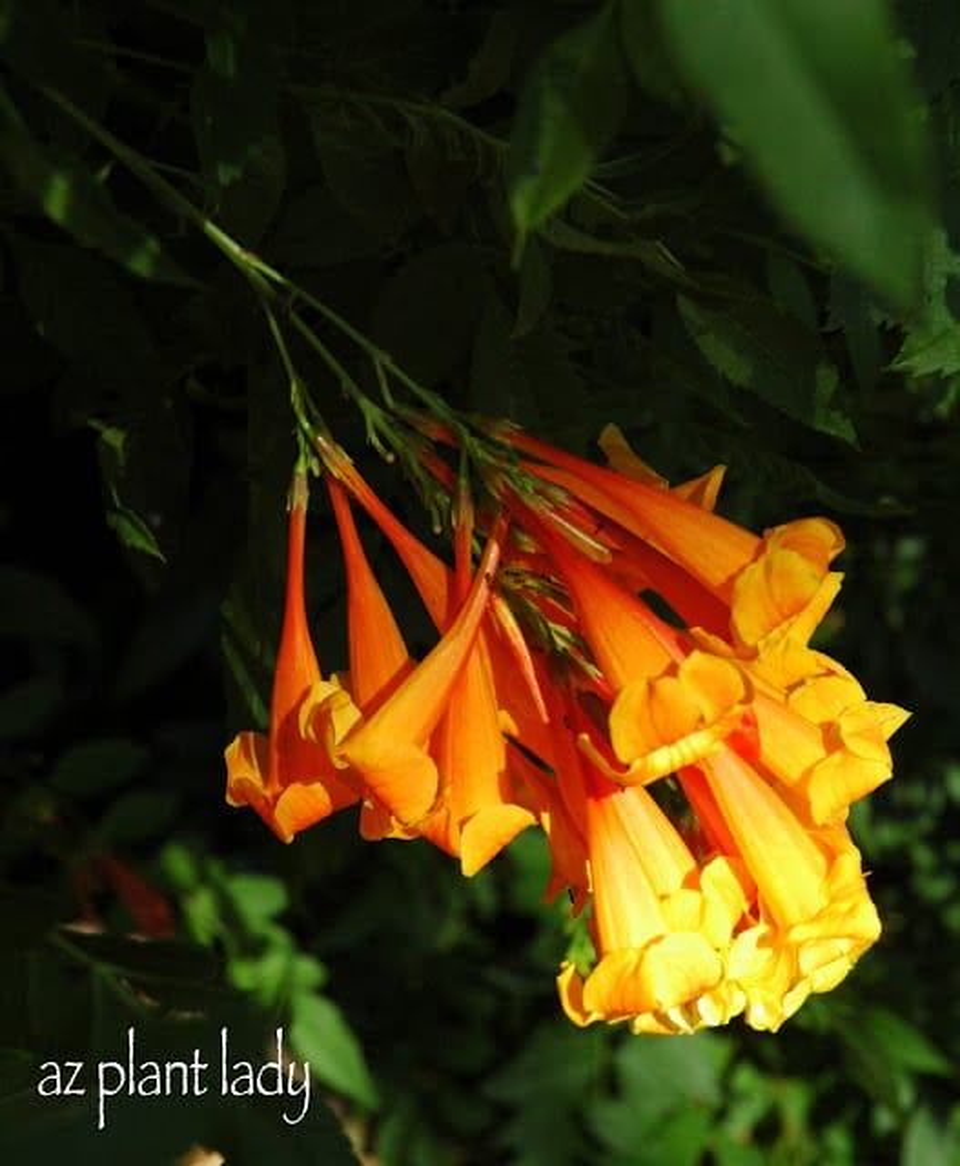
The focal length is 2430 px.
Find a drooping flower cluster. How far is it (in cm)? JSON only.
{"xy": [598, 726], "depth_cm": 33.3}
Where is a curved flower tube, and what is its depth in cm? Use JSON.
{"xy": [285, 751], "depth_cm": 33.4}
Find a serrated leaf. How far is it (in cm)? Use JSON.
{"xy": [771, 359], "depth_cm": 35.1}
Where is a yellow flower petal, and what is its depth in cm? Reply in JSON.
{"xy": [676, 716], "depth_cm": 31.0}
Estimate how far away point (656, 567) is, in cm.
33.9
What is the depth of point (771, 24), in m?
0.228
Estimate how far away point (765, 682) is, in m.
0.325
